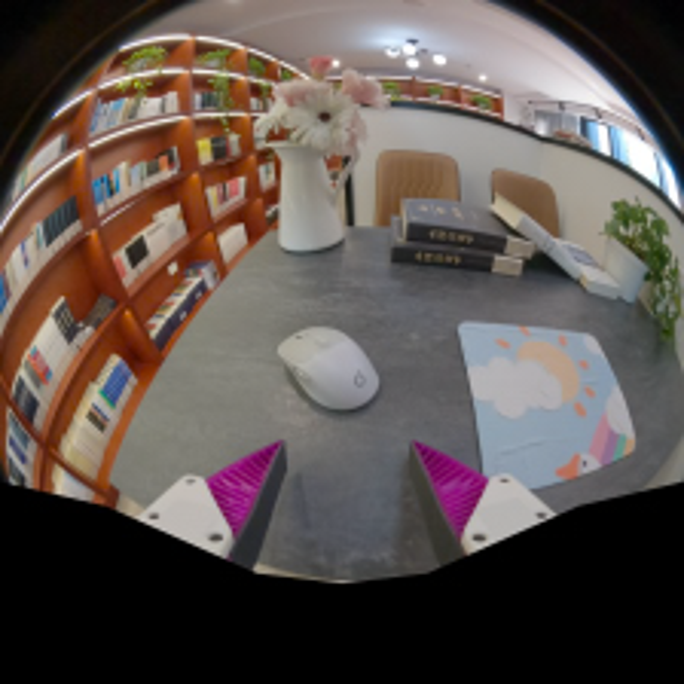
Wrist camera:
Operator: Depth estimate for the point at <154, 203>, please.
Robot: It's about 46.6in away.
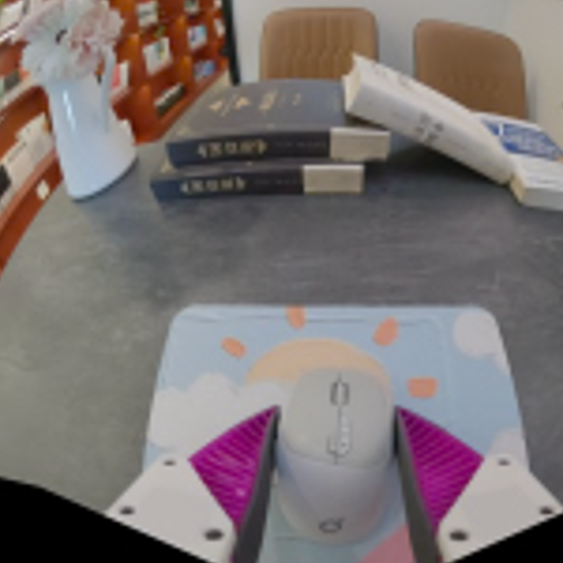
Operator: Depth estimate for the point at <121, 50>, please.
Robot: It's about 64.6in away.
